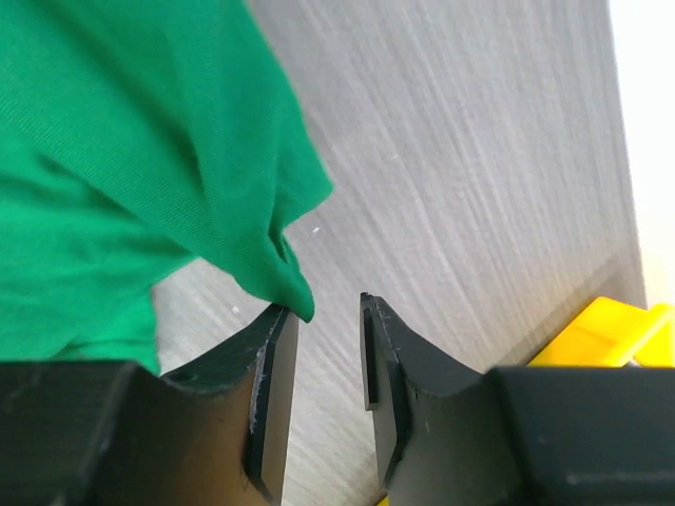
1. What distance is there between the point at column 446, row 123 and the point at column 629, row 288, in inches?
Approximately 12.4 inches.
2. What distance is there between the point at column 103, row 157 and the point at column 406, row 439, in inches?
Approximately 5.6 inches.
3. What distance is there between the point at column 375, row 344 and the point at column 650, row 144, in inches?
Approximately 14.1 inches.
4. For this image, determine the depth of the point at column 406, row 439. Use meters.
Approximately 0.061 meters.
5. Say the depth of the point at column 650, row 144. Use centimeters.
Approximately 33.8 centimeters.
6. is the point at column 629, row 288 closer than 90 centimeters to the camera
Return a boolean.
True
